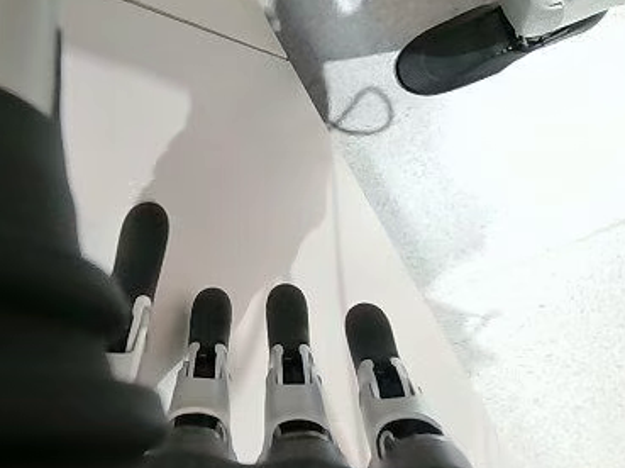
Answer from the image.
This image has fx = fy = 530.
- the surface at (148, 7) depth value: 0.240 m
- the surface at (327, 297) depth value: 0.280 m
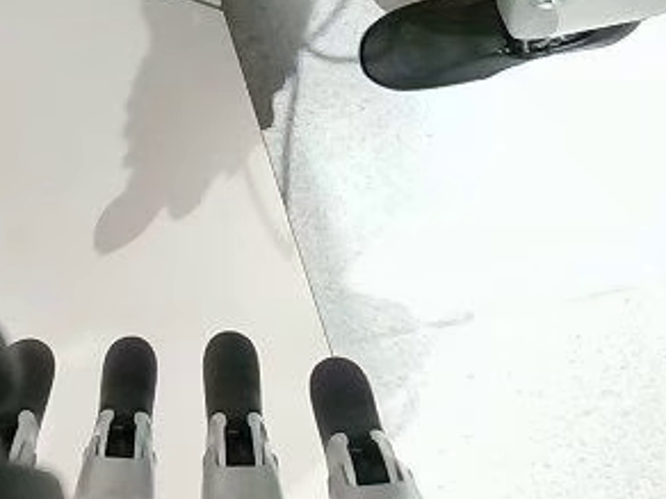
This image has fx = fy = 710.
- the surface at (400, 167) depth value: 0.634 m
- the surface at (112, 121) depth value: 0.280 m
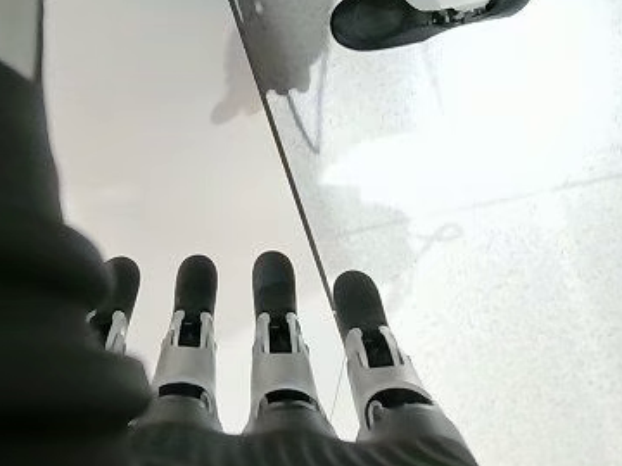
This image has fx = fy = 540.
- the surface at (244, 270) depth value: 0.398 m
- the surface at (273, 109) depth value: 0.642 m
